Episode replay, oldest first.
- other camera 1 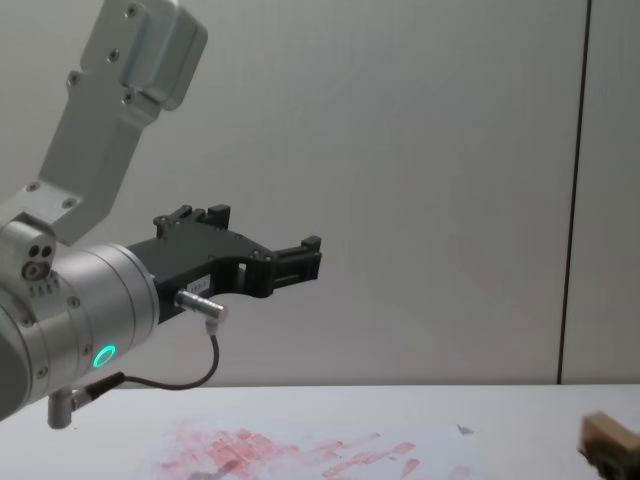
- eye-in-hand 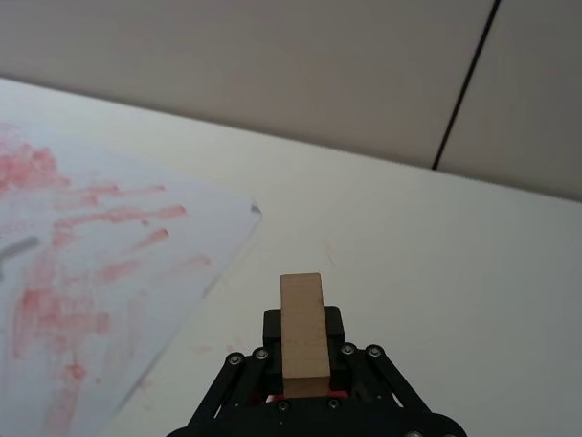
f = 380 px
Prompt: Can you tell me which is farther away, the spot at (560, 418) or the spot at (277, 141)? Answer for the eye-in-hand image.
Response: the spot at (277, 141)

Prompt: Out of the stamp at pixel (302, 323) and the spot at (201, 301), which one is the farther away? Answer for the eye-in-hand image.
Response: the spot at (201, 301)

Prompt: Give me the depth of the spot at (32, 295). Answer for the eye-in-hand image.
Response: 24.1 cm

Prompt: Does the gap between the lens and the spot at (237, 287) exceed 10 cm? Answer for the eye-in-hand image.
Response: yes

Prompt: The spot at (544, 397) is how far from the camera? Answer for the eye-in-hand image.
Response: 21.1 cm

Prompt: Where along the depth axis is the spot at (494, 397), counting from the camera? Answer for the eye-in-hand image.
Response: 21.0 cm

